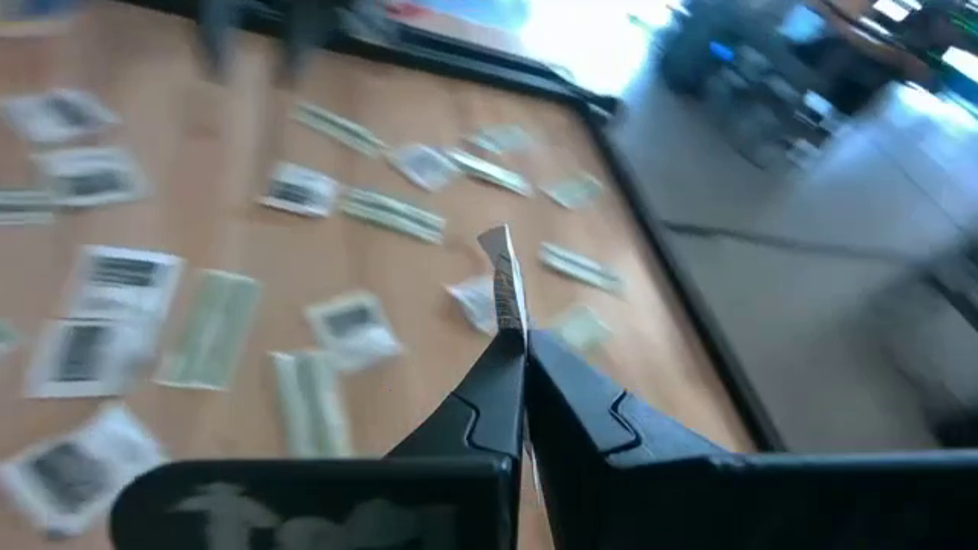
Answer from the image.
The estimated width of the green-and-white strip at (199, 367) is 3.7 centimeters.
